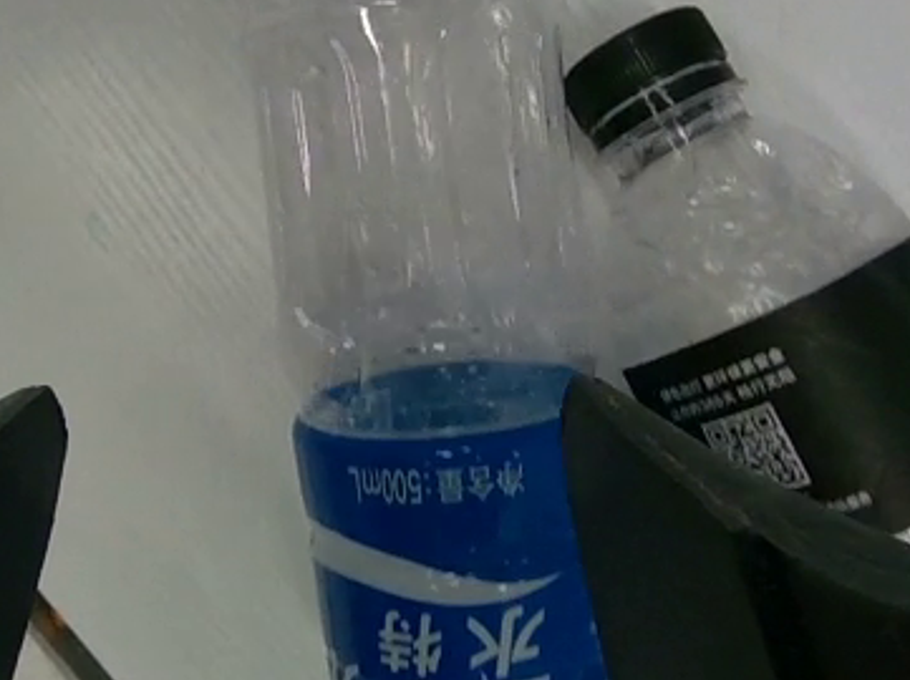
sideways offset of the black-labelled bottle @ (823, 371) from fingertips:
right: 8.6 cm
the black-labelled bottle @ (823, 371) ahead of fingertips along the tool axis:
1.3 cm
